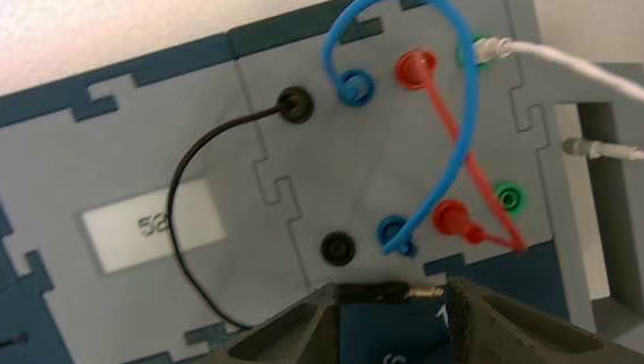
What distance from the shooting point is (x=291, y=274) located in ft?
0.632

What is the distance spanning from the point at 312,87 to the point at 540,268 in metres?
0.115

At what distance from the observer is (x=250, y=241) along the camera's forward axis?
0.191 metres

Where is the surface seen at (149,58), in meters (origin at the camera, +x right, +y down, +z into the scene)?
(-0.061, -0.044, 0.183)

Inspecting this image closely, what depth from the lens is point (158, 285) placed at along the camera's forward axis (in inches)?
7.65

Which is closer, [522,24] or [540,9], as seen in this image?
[522,24]

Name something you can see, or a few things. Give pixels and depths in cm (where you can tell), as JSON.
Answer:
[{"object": "red plug", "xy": [449, 218], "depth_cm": 18.4}, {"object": "green socket", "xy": [511, 196], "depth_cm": 18.5}, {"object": "black wire", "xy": [175, 183]}, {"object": "bare black socket", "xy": [338, 246], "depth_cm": 18.8}, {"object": "blue wire", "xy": [472, 92]}]

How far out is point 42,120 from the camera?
0.608ft

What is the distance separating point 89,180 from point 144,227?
0.026 meters

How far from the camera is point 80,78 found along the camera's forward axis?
0.184 metres

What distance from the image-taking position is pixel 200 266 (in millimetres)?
193

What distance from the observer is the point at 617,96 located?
0.179 meters

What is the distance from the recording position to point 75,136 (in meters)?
0.186

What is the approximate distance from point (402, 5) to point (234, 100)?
0.069 m

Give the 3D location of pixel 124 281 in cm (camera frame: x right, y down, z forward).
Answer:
(-7.6, 3.9, 19.4)

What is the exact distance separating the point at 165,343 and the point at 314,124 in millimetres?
106

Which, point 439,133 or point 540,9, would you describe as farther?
point 540,9
